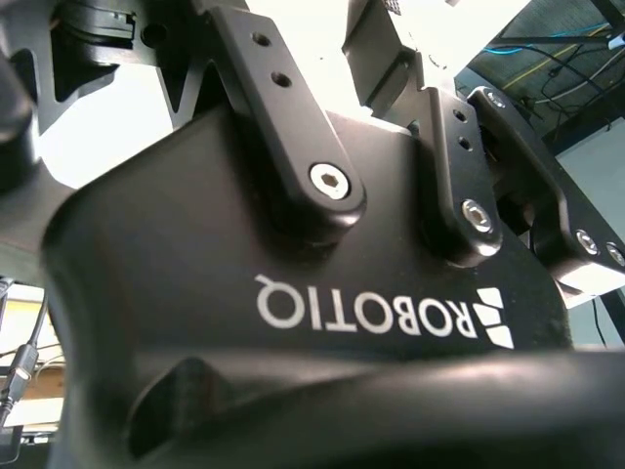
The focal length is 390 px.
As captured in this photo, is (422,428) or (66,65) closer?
(422,428)

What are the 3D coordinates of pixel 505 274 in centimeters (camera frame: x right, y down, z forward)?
(4.2, 0.9, 8.2)

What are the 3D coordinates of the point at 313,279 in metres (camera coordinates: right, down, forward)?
(0.001, 0.008, 0.063)

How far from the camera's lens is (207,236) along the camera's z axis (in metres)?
0.060

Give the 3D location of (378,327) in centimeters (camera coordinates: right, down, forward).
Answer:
(1.1, 1.6, 6.3)

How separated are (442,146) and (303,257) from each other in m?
0.045

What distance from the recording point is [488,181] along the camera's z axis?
0.286 ft

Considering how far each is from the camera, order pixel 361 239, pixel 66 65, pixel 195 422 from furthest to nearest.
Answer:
pixel 66 65 → pixel 361 239 → pixel 195 422

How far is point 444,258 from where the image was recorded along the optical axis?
0.077 metres

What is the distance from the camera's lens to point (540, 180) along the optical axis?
106 mm

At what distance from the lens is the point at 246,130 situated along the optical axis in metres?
0.072

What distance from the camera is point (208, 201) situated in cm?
6.3

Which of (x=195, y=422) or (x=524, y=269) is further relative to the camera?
(x=524, y=269)

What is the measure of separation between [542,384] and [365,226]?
3.7 centimetres

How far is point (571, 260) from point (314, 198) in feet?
0.232

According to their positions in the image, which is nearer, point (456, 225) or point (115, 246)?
point (115, 246)

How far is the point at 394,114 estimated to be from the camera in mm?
116

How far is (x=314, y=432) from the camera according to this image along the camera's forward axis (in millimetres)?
47

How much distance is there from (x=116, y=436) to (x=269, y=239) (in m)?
0.034

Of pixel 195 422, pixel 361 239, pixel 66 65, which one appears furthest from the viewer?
pixel 66 65

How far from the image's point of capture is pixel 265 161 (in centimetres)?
6.7

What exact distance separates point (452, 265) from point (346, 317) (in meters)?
0.028
